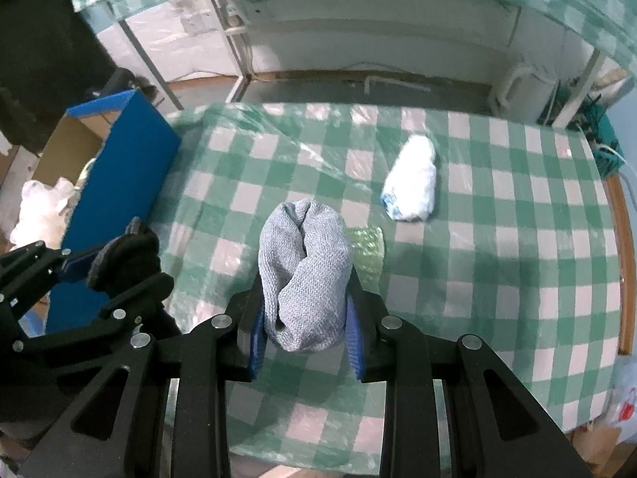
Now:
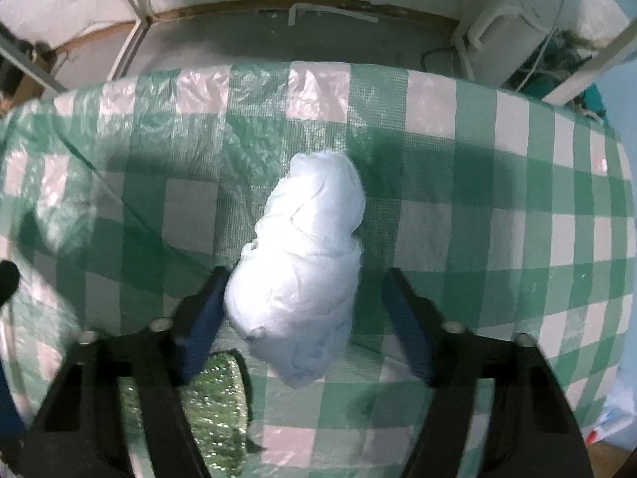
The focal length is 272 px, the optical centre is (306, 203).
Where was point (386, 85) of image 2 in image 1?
[439, 117]
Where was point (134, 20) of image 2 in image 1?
[237, 75]
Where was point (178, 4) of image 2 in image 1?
[276, 67]
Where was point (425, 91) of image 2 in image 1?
[455, 120]
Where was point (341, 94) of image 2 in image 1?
[422, 121]
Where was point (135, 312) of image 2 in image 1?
hidden
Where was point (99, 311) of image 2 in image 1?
hidden
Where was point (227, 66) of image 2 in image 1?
[374, 106]
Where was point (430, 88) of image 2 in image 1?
[457, 118]
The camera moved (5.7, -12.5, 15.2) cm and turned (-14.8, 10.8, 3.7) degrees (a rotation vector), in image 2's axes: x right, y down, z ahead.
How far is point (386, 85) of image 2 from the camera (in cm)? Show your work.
Match in image 1: (439, 117)
Lens distortion: too large to triangulate
Depth ≈ 12.1 cm
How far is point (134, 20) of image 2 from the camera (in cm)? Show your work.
Match in image 1: (237, 75)
Lens distortion: too large to triangulate
Depth ≈ 55.5 cm
